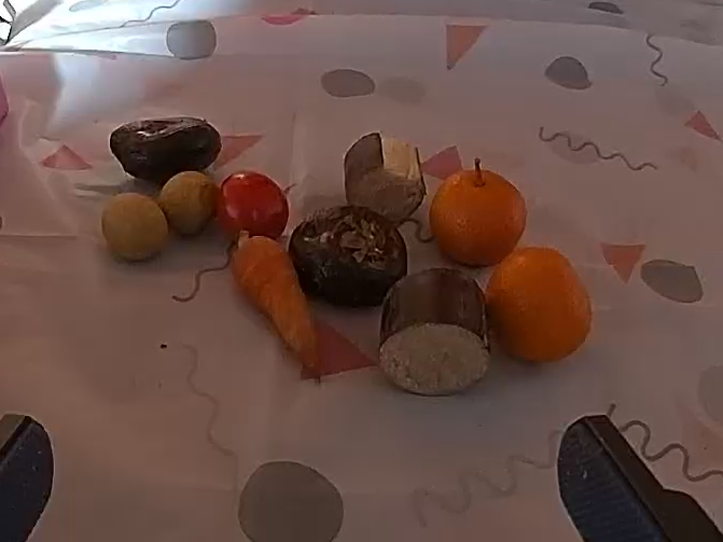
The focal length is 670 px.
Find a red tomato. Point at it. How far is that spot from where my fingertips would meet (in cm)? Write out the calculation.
Where the fingertips would meet: pixel (309, 410), depth ≈ 12.9 cm
Red tomato: pixel (254, 204), depth ≈ 25.9 cm
Ahead = object depth − fingertip depth = 25.9 − 12.9 = 13.0 cm
Right of the fingertips ≈ -2.0 cm
Down from the fingertips ≈ -4.6 cm
Total distance = √(ahead² + right² + down²) = √(13.0² + (-2.0)² + (-4.6)²) = 13.9 cm
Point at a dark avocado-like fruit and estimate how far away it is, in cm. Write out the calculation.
Position in the image: (165, 147)
Edges: (113, 156), (221, 147)
Apparent size = √((221 − 113)² + (156 − 147)²) = 108 px
True size ≈ 4.9 cm
Depth = focal length × true size / apparent size = 670 × 4.9 / 108 = 30.4 cm
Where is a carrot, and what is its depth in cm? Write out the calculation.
Position in the image: (281, 295)
Edges: (246, 233), (302, 366)
Apparent size = √((302 − 246)² + (366 − 233)²) = 144 px
True size ≈ 5.3 cm
Depth = focal length × true size / apparent size = 670 × 5.3 / 144 = 24.7 cm
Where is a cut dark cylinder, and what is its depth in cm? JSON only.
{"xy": [434, 333], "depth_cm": 19.8}
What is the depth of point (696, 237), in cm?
27.3
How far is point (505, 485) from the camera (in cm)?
18.4
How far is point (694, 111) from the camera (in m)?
0.361
